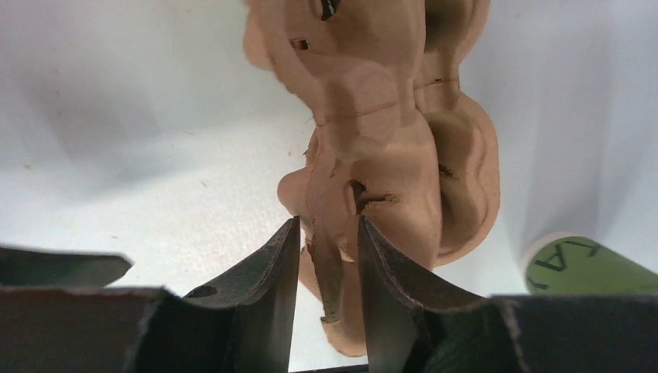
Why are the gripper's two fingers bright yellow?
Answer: They aren't yellow; the gripper's fingers are black or dark grey.
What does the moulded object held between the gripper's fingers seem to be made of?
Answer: It seems to be made of moulded paper pulp or cardboard.
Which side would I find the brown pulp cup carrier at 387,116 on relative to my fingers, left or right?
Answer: right
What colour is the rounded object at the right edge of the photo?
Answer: Light green with dark green markings.
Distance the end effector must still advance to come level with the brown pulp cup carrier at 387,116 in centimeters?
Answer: 3.1
